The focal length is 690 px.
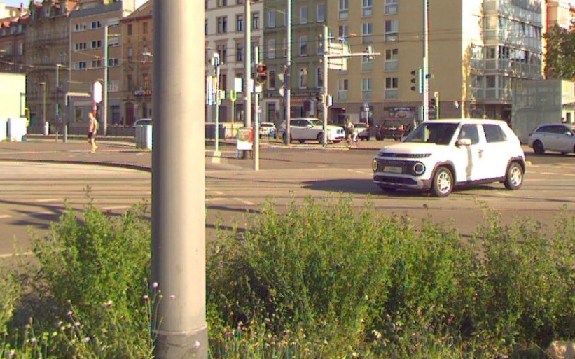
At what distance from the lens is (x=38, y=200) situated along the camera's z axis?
12.2m

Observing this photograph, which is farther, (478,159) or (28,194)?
(478,159)

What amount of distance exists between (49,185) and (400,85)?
54.6 m

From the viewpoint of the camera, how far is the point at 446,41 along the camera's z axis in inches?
2479

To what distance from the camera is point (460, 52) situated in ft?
205

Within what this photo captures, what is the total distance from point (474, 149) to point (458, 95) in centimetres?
4985

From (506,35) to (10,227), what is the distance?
6453cm

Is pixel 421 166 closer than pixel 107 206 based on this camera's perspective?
No

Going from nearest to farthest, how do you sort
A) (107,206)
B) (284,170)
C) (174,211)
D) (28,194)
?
(107,206)
(174,211)
(28,194)
(284,170)

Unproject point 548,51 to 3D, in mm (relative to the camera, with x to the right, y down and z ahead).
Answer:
(23944, -11314, 62729)

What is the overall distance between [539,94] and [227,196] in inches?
1524

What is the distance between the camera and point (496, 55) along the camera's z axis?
6567 centimetres

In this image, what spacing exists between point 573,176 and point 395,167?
6045 mm

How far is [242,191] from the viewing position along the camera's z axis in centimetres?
1389

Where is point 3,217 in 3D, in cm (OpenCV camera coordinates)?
(-422, 54, 1030)

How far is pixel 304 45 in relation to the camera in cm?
7399

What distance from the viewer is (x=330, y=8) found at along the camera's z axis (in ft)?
234

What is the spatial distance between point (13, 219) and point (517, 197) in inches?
340

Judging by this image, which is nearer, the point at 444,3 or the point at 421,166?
the point at 421,166

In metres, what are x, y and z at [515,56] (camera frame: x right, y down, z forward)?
(22.92, -11.97, 68.80)

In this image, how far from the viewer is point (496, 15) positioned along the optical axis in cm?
6544

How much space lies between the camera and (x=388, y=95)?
67423 mm

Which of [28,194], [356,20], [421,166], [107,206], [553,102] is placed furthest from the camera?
[356,20]
